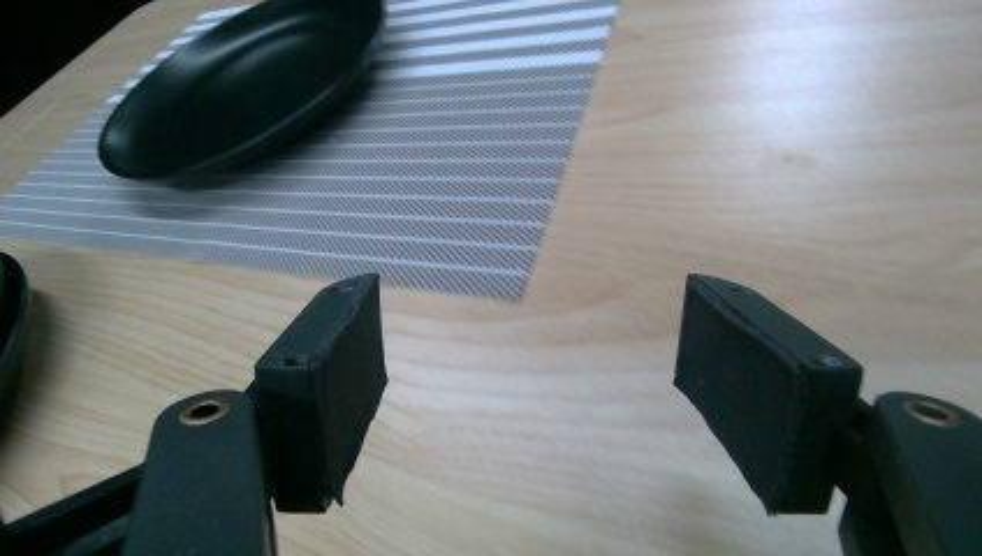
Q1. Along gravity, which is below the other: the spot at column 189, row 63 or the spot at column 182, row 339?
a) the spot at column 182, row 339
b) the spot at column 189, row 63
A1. a) the spot at column 182, row 339

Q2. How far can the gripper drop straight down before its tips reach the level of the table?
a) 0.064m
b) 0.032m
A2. a) 0.064m

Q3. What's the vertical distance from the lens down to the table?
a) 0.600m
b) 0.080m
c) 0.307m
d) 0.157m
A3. d) 0.157m

